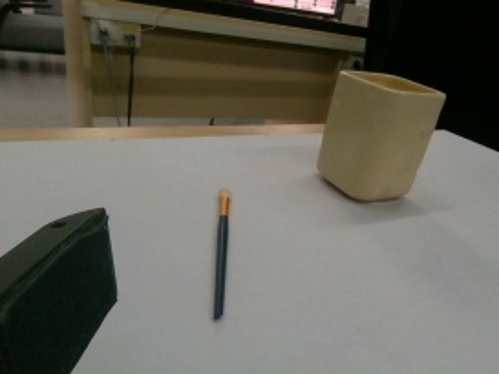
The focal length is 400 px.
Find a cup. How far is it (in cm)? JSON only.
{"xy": [386, 106], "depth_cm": 34.2}
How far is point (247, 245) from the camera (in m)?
0.300
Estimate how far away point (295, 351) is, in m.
0.216
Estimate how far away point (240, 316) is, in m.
0.232
